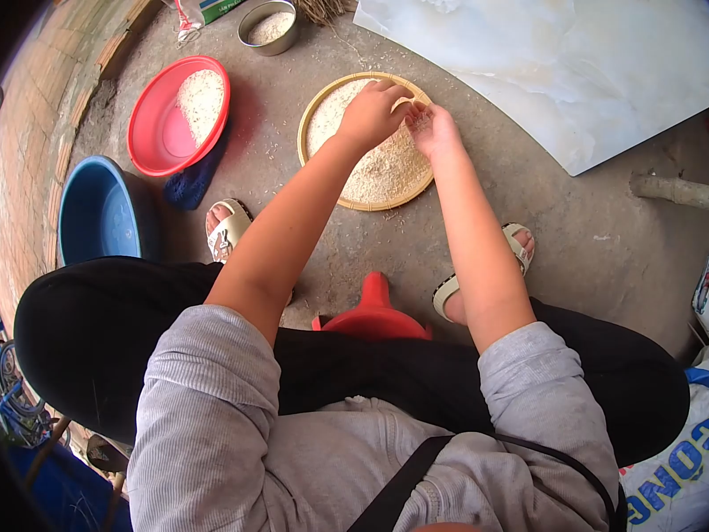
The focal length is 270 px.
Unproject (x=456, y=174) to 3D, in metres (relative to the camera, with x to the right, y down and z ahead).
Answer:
(0.133, -0.121, 0.328)

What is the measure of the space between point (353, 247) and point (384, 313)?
158 mm

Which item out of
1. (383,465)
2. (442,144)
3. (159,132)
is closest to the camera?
(383,465)

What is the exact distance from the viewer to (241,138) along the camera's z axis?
48.7 cm

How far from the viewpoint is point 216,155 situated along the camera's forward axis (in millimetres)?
490

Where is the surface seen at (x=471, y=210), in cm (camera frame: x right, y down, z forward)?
(14.4, -6.9, 31.1)

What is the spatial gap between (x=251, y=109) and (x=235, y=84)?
8.2 centimetres

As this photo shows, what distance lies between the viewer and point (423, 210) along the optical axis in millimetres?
514

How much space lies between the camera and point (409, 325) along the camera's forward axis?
0.436 metres

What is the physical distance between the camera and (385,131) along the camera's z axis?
0.340 meters

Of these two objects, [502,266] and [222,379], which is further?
[502,266]

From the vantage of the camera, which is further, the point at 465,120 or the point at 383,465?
the point at 465,120

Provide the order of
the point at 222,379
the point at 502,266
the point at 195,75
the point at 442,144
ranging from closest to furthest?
the point at 222,379 → the point at 502,266 → the point at 442,144 → the point at 195,75

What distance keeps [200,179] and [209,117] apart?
5.24 inches

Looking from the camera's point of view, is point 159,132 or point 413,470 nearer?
point 413,470

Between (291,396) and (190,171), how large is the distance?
19.11 inches

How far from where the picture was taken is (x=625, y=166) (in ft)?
1.345

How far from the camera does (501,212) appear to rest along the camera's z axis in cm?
50.1

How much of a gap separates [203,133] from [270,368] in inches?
19.92

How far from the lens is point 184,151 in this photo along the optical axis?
1.547 ft

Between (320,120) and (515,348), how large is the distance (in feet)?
1.591

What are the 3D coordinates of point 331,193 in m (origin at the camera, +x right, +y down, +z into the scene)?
(-0.029, -0.087, 0.320)

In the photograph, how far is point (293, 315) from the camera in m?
0.594
